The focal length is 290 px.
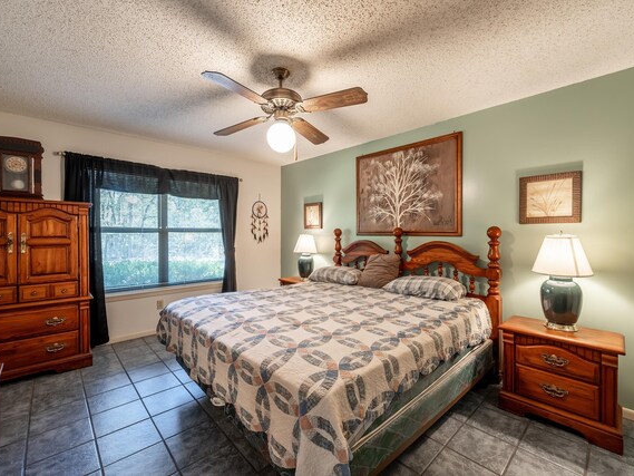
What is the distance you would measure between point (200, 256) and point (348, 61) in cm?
333

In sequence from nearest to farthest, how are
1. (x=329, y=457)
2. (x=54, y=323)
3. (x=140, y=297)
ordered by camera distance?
1. (x=329, y=457)
2. (x=54, y=323)
3. (x=140, y=297)

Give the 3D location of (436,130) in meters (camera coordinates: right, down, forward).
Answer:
(1.29, -1.15, 3.10)

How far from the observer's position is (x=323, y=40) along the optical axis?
1.80 m

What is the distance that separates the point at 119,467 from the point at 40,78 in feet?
9.26

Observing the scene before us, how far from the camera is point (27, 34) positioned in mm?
1815

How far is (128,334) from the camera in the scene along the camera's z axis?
12.1ft

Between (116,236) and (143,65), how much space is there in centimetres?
230

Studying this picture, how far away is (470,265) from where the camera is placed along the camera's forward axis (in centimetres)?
277

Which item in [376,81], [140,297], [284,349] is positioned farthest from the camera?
[140,297]

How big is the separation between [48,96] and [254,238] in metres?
2.87

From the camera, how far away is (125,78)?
230cm

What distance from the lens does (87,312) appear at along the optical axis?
299 cm

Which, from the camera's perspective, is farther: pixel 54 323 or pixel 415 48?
pixel 54 323

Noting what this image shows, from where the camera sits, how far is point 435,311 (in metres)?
2.22

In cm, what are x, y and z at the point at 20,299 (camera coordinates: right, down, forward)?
(-265, 55, 268)

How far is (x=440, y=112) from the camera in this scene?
2.83m

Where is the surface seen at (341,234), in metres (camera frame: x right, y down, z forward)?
(0.35, -0.05, 4.09)

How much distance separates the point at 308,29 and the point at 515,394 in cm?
286

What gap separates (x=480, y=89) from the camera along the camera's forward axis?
7.82 feet

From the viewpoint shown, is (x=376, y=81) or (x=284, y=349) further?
(x=376, y=81)

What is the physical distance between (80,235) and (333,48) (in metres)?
2.95
